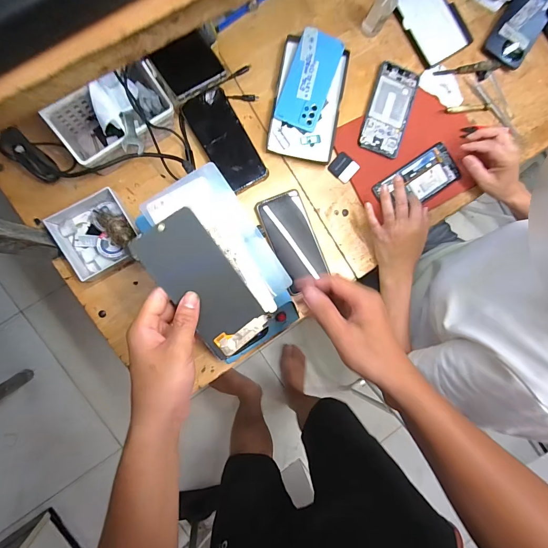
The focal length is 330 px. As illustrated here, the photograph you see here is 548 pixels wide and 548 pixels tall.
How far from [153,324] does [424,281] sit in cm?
49.0

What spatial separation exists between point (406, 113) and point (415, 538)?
66.5 centimetres

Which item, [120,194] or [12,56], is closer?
[12,56]

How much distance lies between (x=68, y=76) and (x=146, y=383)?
9.59 inches

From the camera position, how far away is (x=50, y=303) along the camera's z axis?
43.78 inches

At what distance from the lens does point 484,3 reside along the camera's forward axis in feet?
1.91

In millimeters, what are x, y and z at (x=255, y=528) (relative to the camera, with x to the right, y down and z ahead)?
(-30, 425, 545)

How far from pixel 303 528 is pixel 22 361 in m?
1.16

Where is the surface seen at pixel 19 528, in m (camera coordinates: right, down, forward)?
(-0.864, 0.864, 1.109)

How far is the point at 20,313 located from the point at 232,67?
111.5cm

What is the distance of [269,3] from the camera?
527 millimetres

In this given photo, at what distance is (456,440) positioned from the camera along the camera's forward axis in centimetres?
31.8

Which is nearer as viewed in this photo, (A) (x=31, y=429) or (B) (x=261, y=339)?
(B) (x=261, y=339)

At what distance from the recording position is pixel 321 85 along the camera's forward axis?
0.54 meters

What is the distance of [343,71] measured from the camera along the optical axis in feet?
1.78

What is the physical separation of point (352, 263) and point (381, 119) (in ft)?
0.82

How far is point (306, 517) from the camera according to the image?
0.53 metres

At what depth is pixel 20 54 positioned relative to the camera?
129 mm

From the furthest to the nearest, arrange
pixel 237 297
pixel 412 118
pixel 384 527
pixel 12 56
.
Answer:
pixel 412 118, pixel 384 527, pixel 237 297, pixel 12 56

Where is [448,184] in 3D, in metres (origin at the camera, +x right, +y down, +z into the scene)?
(0.311, -0.159, 0.582)

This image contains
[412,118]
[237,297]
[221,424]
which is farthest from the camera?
[221,424]

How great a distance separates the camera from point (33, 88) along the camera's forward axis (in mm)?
138

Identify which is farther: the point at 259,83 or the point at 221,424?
the point at 221,424
